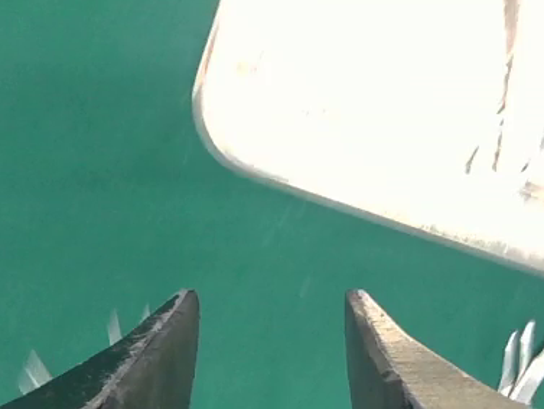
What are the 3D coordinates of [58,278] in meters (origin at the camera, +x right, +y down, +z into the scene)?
(-0.100, 0.034, 0.268)

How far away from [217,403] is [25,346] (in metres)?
0.10

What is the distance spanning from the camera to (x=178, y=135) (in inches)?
9.88

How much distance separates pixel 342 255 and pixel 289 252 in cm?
2.5

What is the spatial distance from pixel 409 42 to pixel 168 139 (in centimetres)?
11.3

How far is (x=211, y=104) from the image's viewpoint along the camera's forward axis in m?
0.25

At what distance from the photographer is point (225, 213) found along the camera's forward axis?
0.851ft

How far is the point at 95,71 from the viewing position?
0.24m

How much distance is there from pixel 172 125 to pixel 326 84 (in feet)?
0.23

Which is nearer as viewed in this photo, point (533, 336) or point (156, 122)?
point (156, 122)

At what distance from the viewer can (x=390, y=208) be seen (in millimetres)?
257

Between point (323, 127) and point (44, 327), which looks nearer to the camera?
point (323, 127)

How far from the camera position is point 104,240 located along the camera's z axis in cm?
26.3

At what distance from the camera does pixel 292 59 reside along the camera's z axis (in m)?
0.24

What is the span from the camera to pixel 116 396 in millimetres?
83

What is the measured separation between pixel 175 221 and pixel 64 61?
8.4cm

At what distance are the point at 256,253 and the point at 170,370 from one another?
0.518 feet

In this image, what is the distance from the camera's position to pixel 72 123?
0.821ft

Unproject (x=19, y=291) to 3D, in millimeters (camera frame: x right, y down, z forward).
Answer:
(-118, 41, 270)

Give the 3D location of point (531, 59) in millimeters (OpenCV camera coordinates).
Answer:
(115, -64, 242)
